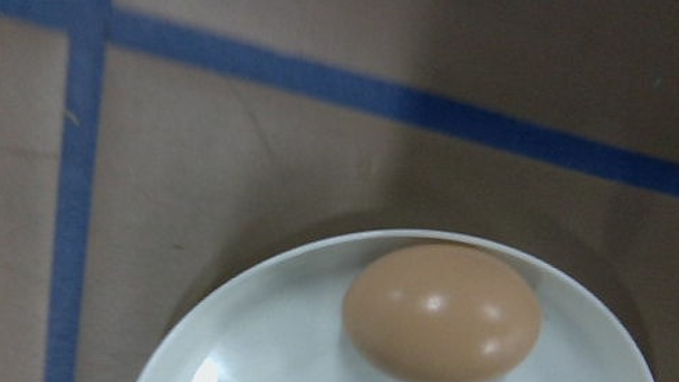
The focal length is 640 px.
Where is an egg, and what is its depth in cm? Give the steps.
Pixel: (445, 313)
Opposite edges: (343, 315), (540, 315)
Span in pixels = 540 - 343 = 197 px
Real span ~ 5.6 cm
Distance = focal length * real span / span in pixels = 640 * 5.6 / 197 = 18.2 cm
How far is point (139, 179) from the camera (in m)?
0.191
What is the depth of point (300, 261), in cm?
18.9
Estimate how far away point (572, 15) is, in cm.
18.1
